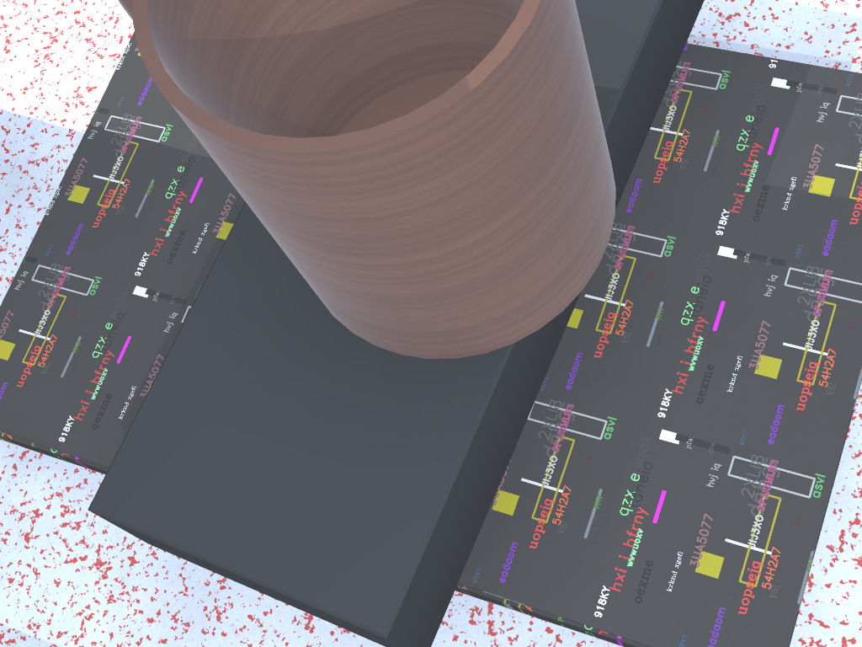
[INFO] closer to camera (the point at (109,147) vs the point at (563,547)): the point at (563,547)
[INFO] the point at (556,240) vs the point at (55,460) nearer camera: the point at (556,240)
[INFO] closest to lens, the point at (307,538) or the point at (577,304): the point at (307,538)
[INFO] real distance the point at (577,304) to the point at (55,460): 15.9 cm
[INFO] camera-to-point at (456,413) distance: 31.9 cm
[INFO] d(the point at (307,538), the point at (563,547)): 6.7 cm
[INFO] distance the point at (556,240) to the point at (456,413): 5.1 cm
